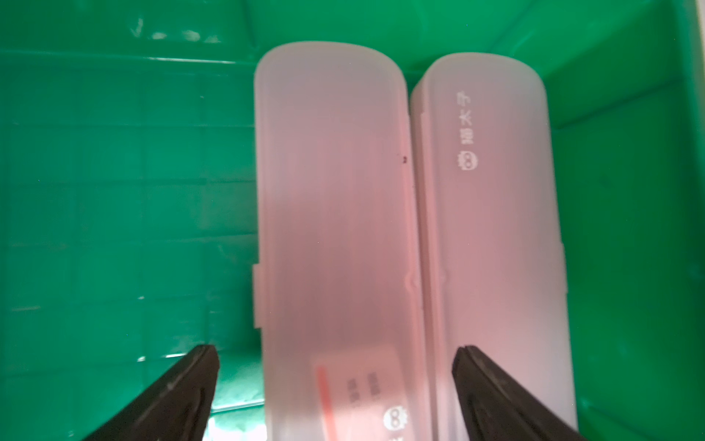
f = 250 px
Tell me the distance from the viewpoint to the point at (515, 348). Answer in mm. Answer in JSON.
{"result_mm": 126}
Distance of the point at (469, 207) from the lens? Answer in mm. Answer in JSON.
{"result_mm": 128}
I'd like to know the distance between the point at (469, 207) and the point at (515, 348). Answer in mm. Answer in JSON.
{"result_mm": 71}
How far off is the point at (609, 174) from whoever took this picture? Answer in mm. Answer in JSON.
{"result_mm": 115}
What's the range from the camera to the point at (511, 29)? Answer in mm. Answer in JSON.
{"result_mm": 120}
What's the additional depth of the point at (490, 214) compared with the point at (150, 399)? Answer in mm. Answer in JSON.
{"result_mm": 67}
How far is the point at (538, 126) from me, looking through this camera? Answer in mm. Answer in JSON.
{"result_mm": 138}
